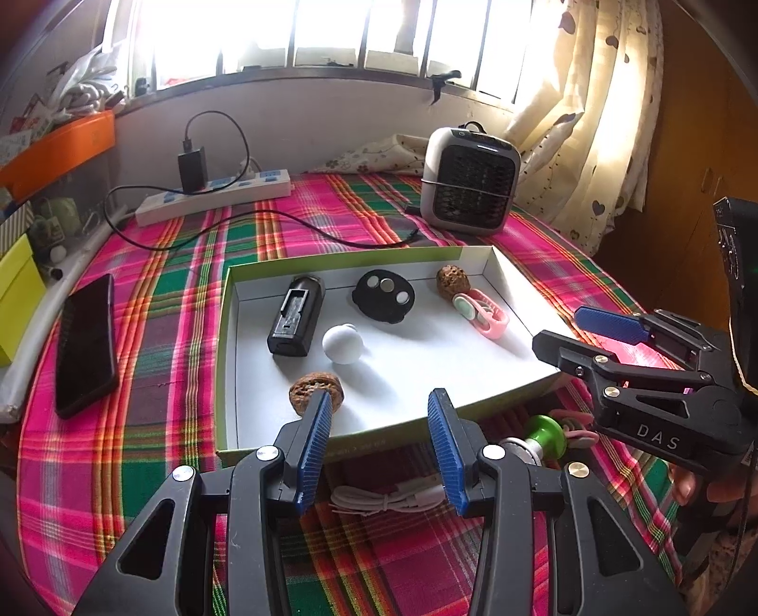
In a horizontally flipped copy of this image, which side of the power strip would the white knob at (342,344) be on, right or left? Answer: left
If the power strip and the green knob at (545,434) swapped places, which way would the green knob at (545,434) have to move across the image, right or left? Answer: left
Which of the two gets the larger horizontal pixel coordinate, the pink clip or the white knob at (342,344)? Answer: the pink clip
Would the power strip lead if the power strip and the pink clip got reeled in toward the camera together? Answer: no
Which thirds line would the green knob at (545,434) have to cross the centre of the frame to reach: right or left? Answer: left
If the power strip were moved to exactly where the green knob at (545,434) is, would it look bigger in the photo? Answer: yes
